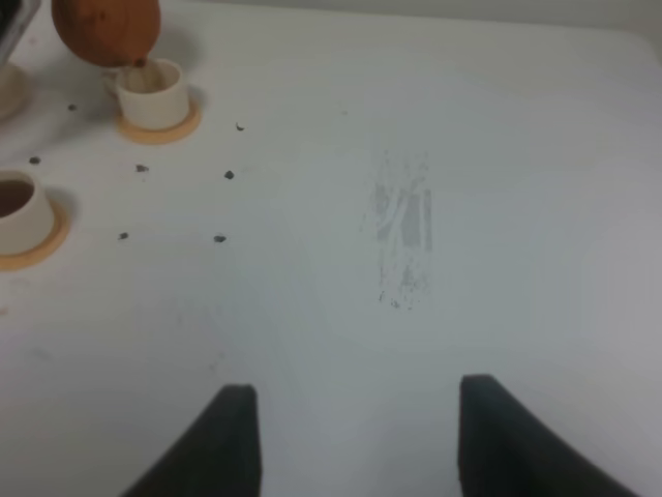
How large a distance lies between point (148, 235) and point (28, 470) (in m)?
0.38

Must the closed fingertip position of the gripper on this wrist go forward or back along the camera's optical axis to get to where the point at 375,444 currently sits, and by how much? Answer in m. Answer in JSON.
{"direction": "forward", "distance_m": 0.233}

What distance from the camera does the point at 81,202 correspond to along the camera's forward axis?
0.47 meters

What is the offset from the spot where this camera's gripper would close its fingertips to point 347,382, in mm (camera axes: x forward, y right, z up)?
(258, 7, -48)

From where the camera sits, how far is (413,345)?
39.6 centimetres

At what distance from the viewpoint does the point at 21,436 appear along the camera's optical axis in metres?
0.35

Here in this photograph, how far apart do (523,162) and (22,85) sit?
43.7 centimetres

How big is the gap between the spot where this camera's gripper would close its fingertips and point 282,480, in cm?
23.9

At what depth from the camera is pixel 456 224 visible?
466mm

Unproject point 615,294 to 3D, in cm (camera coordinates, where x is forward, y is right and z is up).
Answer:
(42.6, 19.5, -2.8)

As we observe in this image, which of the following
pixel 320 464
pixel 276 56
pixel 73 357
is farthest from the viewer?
pixel 276 56

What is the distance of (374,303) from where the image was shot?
416 millimetres

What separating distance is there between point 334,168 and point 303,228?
0.07 meters

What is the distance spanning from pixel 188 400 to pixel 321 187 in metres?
0.20

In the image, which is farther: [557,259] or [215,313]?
[557,259]

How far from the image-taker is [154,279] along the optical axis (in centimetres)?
42.7

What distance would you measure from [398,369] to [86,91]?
15.09 inches

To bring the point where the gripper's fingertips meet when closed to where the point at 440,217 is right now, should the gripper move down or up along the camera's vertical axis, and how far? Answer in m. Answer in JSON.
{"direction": "up", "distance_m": 0.057}

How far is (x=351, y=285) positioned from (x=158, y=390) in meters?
0.14

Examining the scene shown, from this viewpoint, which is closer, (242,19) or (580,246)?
(580,246)

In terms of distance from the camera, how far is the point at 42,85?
569 mm

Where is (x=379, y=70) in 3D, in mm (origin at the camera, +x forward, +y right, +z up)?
(597, 48, 173)

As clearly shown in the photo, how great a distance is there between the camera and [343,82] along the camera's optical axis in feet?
1.92

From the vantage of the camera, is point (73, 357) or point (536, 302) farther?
point (536, 302)

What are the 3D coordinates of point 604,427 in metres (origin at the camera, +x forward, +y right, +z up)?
(0.110, 0.048, -0.030)

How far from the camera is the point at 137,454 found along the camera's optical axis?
1.137 feet

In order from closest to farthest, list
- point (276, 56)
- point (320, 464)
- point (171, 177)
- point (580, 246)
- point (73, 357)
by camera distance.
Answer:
point (320, 464) < point (73, 357) < point (580, 246) < point (171, 177) < point (276, 56)
